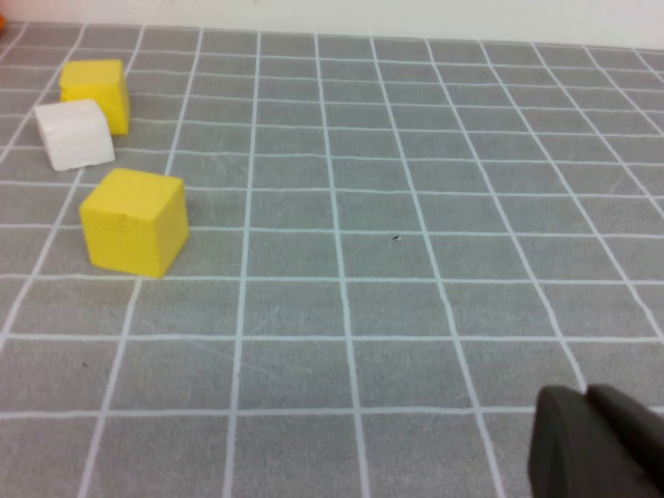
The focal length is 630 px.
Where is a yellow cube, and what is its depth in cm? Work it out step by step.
Pixel: (135, 213)
Opposite edges: (80, 213), (188, 231)
Size in the image = √((188 − 80)² + (231 − 213)²) = 109 px
Physical size ≈ 5.3 cm
Depth = focal length × physical size ÷ size in the image = 630 × 5.3 ÷ 109 = 30.6 cm
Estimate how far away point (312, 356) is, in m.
0.271
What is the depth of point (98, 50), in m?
0.502
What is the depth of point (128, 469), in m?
0.226
